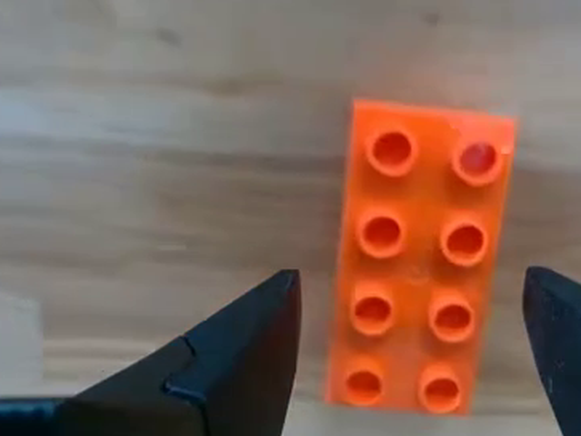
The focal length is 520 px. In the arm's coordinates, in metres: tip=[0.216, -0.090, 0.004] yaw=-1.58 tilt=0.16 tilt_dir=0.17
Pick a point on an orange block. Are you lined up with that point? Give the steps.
Orange block: pixel (429, 161)
Where the gripper would land: (420, 289)
Error right in the picture ≈ 0.001 m
Error up in the picture ≈ 0.027 m
Picture right, in the arm's axes = (cos(yaw), sin(yaw)) = (cos(-1.58), sin(-1.58)) = (-0.009, -1.000)
Picture up, in the arm's axes = (-sin(yaw), cos(yaw)) = (1.000, -0.009)
Move = error right * picture right + error up * picture up = 0.001 * (-0.009, -1.000) + 0.027 * (1.000, -0.009) = (0.027, -0.001) m
Goal = tip + move = (0.216, -0.090) + (0.027, -0.001) = (0.243, -0.091) m
Length of the move = sqrt(0.027^2 + (-0.001)^2) = 0.027 m
Lined up (within 0.02 m)? 0.027 >= 0.02, so no
